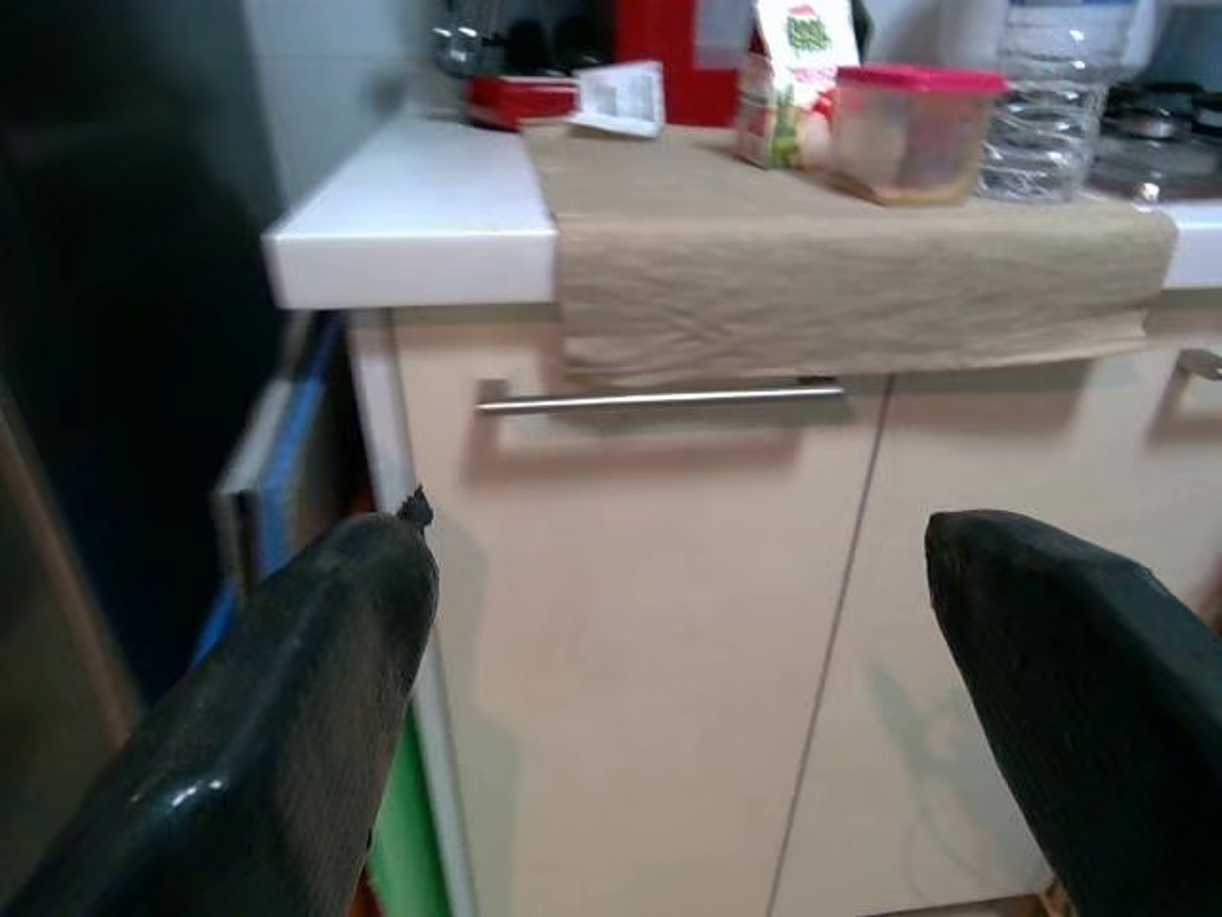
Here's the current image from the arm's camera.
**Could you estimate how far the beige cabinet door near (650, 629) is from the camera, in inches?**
about 21.0 inches

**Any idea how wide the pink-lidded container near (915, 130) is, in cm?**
about 8.6 centimeters

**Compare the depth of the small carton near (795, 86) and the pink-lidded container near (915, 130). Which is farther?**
the small carton

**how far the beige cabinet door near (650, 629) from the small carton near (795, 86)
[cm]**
about 36.8 centimeters

